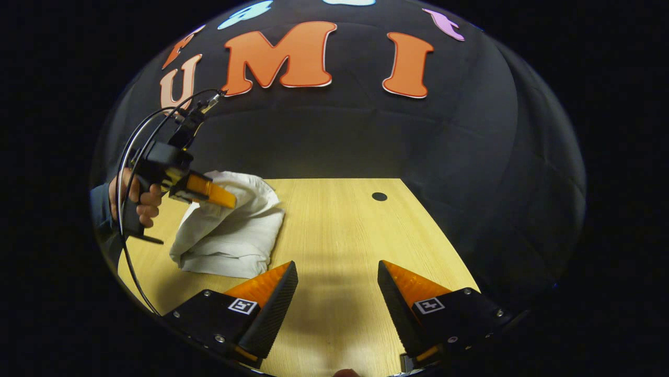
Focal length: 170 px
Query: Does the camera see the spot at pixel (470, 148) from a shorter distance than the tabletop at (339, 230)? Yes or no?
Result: No
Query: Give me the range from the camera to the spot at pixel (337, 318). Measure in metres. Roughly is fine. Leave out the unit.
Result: 0.21
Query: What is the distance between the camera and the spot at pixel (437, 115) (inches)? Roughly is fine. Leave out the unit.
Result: 18
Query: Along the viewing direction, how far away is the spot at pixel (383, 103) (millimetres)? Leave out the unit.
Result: 435
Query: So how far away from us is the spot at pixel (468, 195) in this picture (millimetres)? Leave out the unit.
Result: 564
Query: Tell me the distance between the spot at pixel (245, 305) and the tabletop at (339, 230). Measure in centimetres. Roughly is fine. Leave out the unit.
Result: 36
